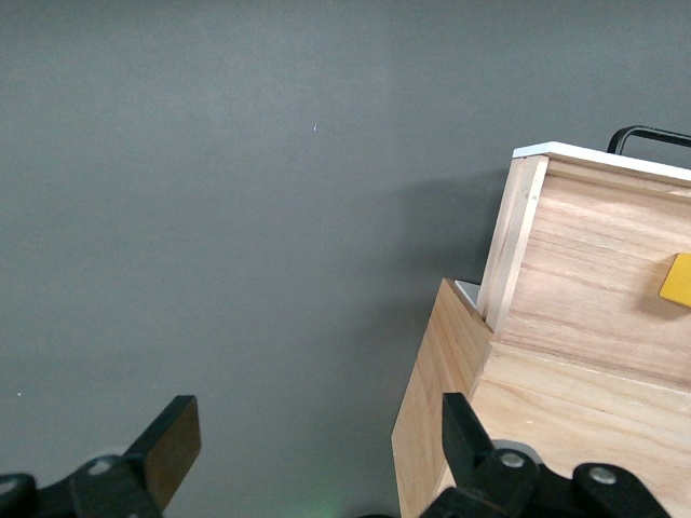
(1) how much left or right till im lined up with the yellow block
a. right: 34.0 cm b. left: 34.0 cm
Solution: a.
(2) How far must the end effector move forward until its tips are level with the yellow block?
a. 101.4 cm b. 51.1 cm c. 201.1 cm d. 25.8 cm
Solution: d.
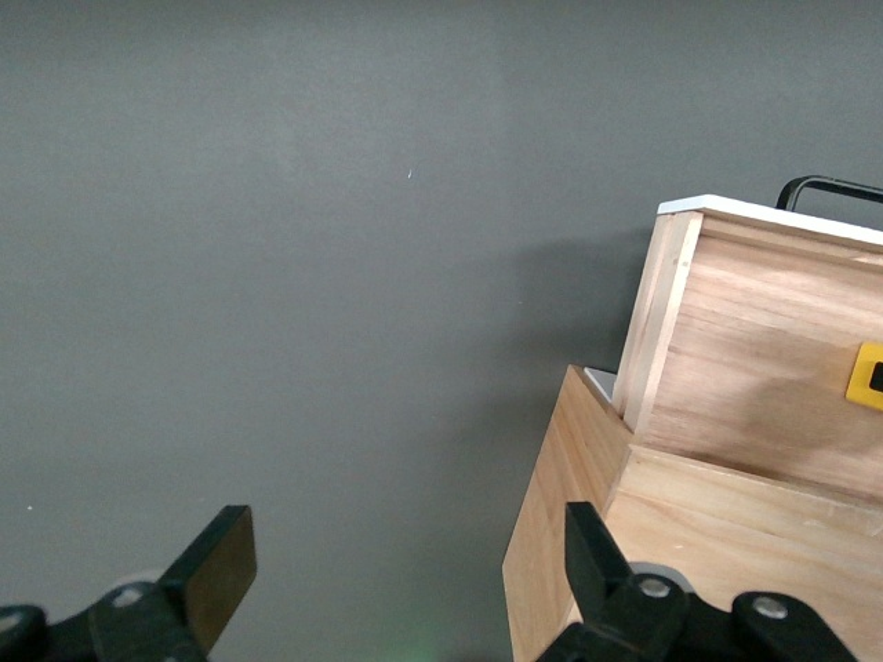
(3) how much left or right till im lined up with the handle
a. left: 30.3 cm b. right: 30.3 cm
Solution: b.
(4) How far must the end effector move forward until its tips are level with the yellow block?
a. 26.4 cm b. 99.6 cm c. 13.6 cm d. 51.3 cm
Solution: a.
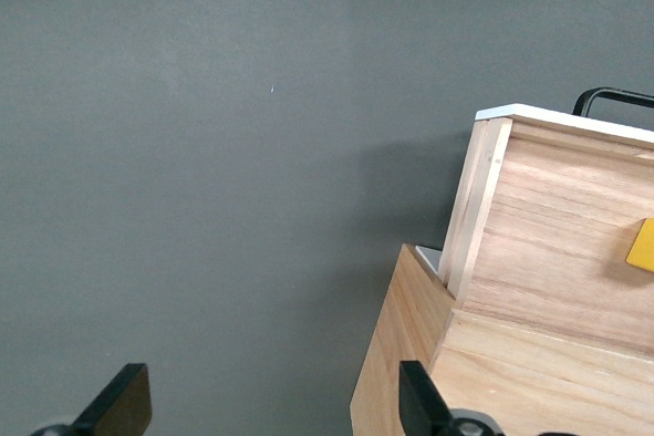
(5) how much left or right till im lined up with the handle
a. left: 28.1 cm b. right: 28.1 cm
Solution: b.
(6) How far must the end effector move forward until its tips are level with the handle?
a. 22.5 cm b. 7.9 cm c. 4.7 cm d. 13.3 cm
Solution: a.
